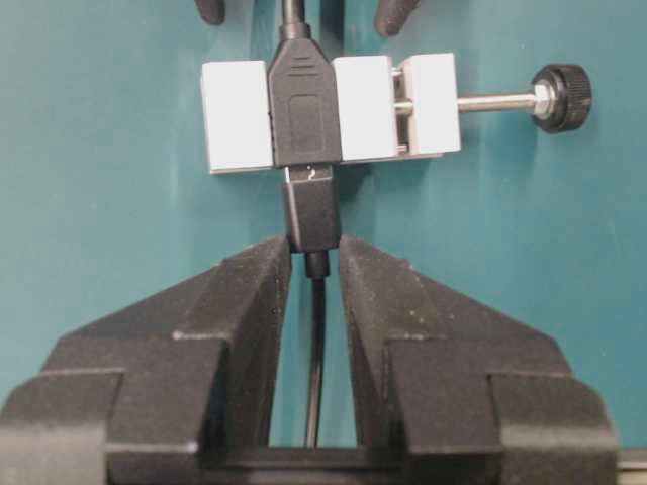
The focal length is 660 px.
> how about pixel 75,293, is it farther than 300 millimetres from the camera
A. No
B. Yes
A
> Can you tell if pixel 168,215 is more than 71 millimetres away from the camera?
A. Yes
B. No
A
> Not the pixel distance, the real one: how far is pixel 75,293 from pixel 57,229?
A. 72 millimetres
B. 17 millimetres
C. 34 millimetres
B
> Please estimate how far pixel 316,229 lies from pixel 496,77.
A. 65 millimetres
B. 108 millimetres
A
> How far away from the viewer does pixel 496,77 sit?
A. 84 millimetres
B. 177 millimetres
B
